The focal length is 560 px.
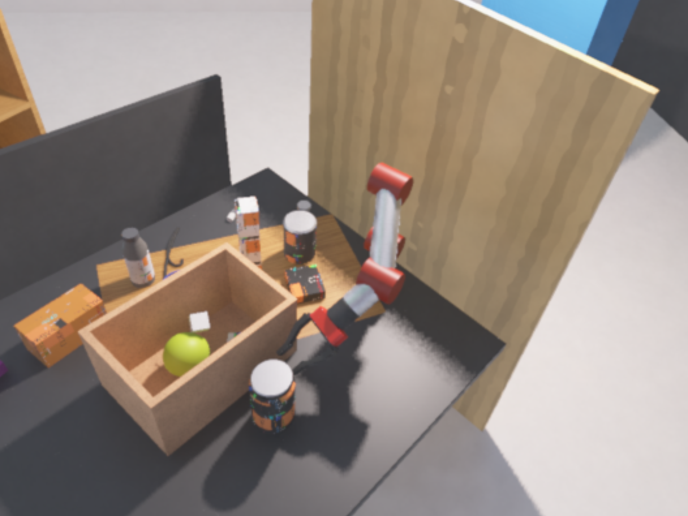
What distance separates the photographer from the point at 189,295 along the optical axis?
3.739 ft

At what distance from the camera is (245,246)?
121.5cm

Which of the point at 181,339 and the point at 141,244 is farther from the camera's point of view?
the point at 141,244

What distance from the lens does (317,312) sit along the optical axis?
1.041 meters

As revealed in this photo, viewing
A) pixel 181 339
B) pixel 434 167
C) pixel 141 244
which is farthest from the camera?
pixel 434 167

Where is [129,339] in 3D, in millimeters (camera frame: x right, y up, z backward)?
(-384, -146, -1084)

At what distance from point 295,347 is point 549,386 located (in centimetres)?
111.8

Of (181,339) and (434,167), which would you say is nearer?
(181,339)

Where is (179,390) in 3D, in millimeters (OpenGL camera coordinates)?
(-257, -208, -940)

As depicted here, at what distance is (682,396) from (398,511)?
1.102 meters

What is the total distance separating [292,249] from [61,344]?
1.576 feet

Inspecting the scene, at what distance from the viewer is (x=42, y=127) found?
6.232 feet

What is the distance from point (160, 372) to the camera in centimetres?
114.1

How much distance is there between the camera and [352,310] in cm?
102.0

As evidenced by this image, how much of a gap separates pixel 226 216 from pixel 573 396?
1.299 meters

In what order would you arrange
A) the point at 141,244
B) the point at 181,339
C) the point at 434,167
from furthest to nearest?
the point at 434,167 → the point at 141,244 → the point at 181,339

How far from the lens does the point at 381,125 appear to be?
1.406 m

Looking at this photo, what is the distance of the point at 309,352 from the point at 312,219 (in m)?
0.302

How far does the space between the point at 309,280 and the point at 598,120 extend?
68.9 cm

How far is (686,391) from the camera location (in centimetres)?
191.1

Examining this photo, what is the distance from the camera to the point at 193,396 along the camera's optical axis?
3.231 feet

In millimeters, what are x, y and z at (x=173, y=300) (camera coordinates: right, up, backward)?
(-316, -78, -1114)
